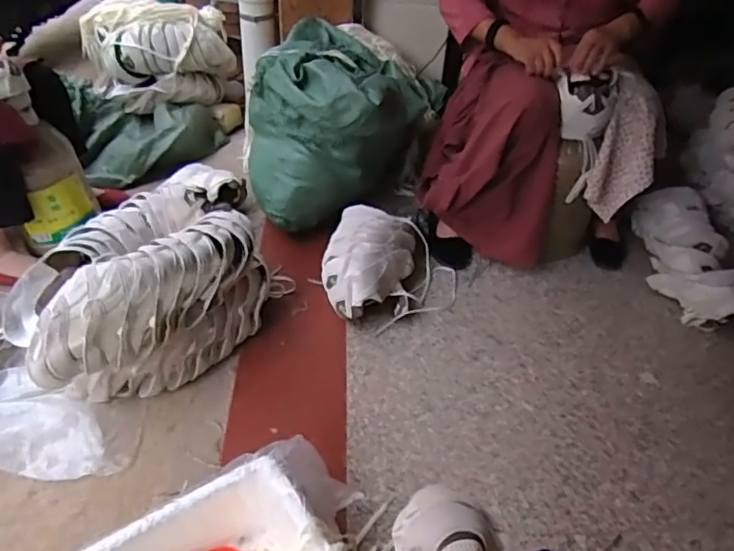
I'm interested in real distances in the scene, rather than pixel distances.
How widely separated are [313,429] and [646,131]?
3.008 ft

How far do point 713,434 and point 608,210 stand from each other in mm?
505

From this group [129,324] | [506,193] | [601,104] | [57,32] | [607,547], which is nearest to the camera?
[607,547]

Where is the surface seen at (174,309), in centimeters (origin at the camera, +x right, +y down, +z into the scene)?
(-33.7, 6.0, 102.2)

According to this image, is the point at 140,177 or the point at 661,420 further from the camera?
the point at 140,177

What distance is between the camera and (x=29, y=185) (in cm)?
130.8

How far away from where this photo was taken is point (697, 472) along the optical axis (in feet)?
3.268

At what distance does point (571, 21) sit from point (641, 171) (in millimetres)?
439

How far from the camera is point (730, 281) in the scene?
120.5 cm

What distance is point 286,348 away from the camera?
1.189m

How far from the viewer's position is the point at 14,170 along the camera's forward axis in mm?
1268

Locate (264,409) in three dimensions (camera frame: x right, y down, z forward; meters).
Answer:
(-0.188, 0.248, 1.065)

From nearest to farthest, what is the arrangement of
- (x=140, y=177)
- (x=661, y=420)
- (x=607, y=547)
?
(x=607, y=547) → (x=661, y=420) → (x=140, y=177)

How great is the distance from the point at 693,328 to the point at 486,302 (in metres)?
0.463

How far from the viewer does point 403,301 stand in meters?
1.239

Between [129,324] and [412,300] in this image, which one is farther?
[412,300]

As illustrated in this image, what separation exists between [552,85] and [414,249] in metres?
0.478

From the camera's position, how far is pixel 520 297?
1.346 metres

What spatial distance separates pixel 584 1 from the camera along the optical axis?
134.3 centimetres

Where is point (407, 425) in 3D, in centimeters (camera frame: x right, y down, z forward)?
(7.4, 27.3, 104.2)

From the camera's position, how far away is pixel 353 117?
123.4 cm

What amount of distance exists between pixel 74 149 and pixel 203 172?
0.974 ft

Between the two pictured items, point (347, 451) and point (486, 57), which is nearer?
point (347, 451)
